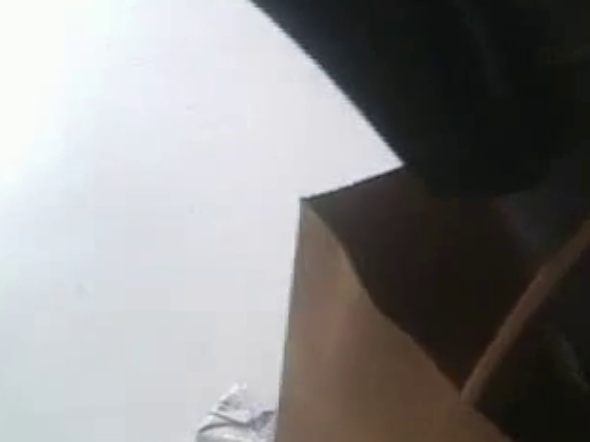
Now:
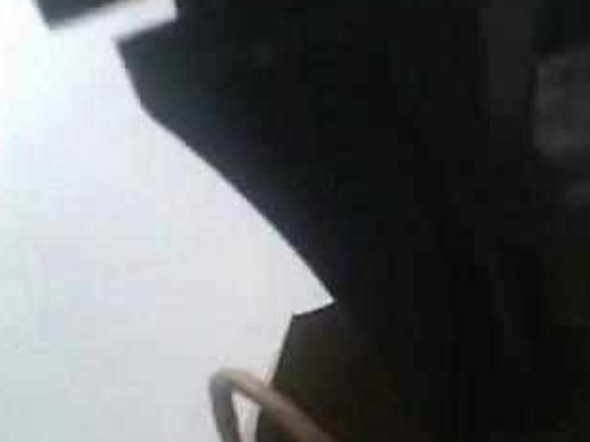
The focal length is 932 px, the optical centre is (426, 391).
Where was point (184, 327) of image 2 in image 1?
[244, 261]
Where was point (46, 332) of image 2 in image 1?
[108, 276]
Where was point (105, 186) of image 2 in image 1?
[155, 126]
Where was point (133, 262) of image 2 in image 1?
[188, 200]
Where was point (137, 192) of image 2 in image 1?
[187, 129]
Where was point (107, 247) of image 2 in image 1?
[161, 187]
